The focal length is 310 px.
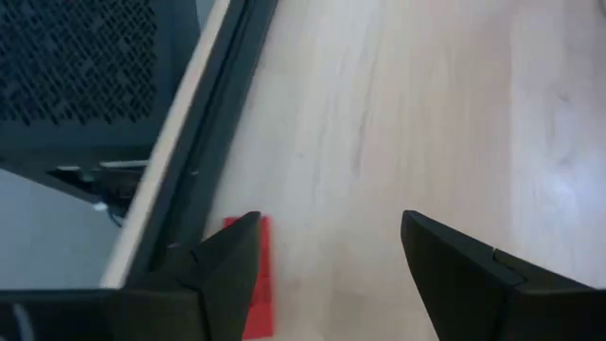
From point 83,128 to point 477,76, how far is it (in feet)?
1.310

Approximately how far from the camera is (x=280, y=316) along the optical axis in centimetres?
12.3

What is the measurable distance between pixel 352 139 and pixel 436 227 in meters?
0.072

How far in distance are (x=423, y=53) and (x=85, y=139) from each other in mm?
365

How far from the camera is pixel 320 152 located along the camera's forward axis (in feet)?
0.480

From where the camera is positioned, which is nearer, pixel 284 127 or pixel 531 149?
pixel 284 127

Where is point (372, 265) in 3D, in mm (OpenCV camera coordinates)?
(30, 42, 138)

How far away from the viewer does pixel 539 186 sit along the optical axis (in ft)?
0.563

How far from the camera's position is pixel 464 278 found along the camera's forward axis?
0.235 feet

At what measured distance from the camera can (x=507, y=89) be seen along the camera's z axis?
186 millimetres

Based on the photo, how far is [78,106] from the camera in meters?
0.361

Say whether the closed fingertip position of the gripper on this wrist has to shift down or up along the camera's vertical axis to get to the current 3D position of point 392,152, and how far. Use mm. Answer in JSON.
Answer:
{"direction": "up", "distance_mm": 30}

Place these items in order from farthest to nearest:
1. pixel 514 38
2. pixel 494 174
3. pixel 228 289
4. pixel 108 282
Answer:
pixel 514 38 > pixel 494 174 > pixel 108 282 > pixel 228 289

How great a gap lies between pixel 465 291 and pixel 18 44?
1.768 feet

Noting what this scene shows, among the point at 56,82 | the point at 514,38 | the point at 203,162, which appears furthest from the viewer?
the point at 56,82

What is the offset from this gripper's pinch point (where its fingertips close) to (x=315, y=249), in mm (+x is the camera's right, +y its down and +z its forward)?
(-6, 14, 24)

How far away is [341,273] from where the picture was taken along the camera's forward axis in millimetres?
134

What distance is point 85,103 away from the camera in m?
0.362

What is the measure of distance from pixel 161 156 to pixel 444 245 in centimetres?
10.2

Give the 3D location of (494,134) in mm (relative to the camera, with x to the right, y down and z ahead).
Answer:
(108, -22, 174)

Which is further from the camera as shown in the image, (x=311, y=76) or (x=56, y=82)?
(x=56, y=82)

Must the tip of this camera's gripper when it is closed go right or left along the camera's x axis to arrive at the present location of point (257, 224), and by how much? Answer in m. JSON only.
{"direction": "left", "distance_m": 0.026}

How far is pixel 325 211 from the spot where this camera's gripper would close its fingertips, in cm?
3.0

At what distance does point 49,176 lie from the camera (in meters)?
0.407

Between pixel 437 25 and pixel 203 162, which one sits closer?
pixel 203 162

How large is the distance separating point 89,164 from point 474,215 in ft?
1.396

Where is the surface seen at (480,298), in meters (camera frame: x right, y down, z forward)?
(0.038, 0.027, 0.066)
